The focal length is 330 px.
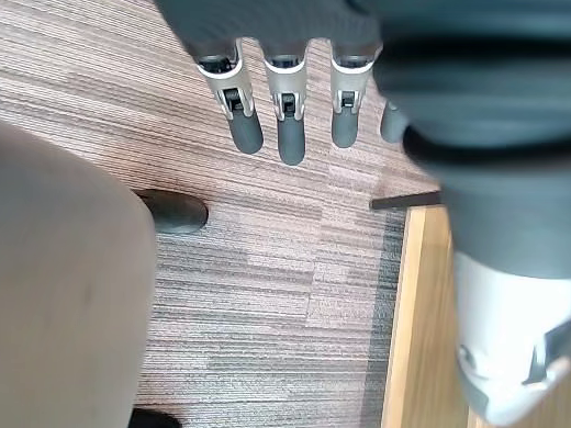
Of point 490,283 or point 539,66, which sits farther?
point 490,283

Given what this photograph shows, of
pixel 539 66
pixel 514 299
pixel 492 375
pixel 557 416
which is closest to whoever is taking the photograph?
pixel 539 66

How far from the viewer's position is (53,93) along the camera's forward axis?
1.610 ft

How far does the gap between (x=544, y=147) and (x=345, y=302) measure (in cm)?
60.8

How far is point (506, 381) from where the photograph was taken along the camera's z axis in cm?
9.9

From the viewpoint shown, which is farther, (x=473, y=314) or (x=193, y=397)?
(x=193, y=397)

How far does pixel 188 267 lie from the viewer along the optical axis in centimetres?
54.4

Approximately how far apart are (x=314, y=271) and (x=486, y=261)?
54.8cm

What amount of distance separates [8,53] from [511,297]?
64.2 centimetres

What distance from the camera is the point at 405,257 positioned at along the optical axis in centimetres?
55.6

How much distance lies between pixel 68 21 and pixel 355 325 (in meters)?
0.68

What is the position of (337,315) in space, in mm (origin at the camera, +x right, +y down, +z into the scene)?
(101, 190, 618)

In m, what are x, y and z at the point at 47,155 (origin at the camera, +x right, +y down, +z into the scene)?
(-0.105, -0.026, 0.154)

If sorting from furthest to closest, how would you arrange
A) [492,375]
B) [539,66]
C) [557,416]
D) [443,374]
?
[443,374] → [557,416] → [492,375] → [539,66]

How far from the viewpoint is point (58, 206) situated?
0.483 feet

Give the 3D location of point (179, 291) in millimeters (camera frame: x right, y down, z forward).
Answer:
(-165, 123, 540)

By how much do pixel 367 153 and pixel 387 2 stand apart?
0.61 meters

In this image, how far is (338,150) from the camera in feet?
2.05

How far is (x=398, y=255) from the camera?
658 mm

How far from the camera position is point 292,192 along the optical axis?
59.6 cm

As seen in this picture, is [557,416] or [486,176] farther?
[557,416]

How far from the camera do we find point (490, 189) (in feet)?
0.18

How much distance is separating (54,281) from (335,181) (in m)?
0.53
